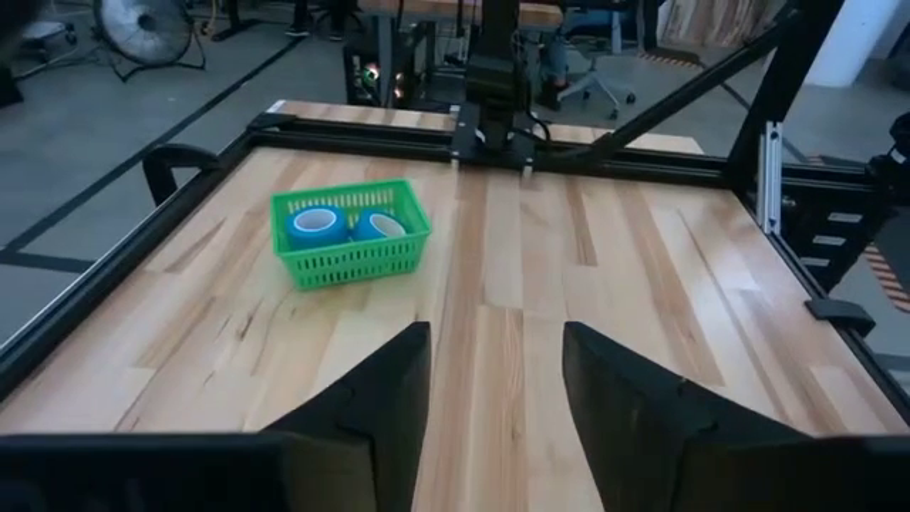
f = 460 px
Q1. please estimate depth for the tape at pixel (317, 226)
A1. Roughly 47.9 centimeters.

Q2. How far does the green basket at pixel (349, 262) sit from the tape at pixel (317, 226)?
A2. Best guess: 5.9 centimeters.

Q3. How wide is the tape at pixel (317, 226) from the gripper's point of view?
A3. Something like 5.8 centimeters.

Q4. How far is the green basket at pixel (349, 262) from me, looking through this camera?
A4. I'd estimate 45.4 centimeters.

